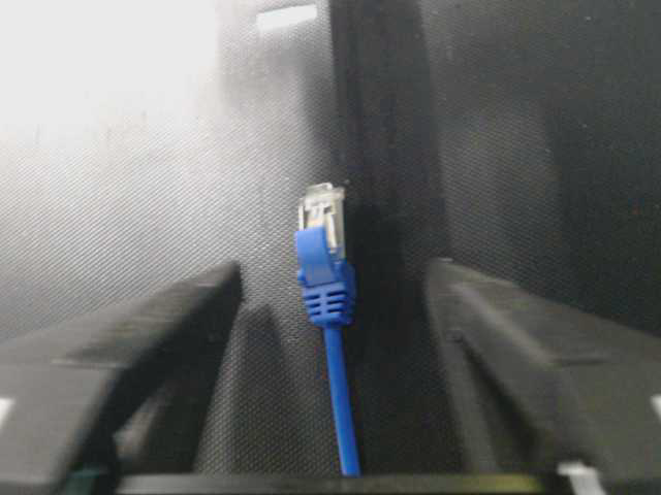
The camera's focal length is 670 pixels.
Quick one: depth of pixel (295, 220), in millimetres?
171
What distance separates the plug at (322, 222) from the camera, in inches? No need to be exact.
6
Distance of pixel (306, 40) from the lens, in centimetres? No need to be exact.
18
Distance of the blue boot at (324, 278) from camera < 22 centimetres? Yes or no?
yes
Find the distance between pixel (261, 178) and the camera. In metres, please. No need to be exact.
0.18
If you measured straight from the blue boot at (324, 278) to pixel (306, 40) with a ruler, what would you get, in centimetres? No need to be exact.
7
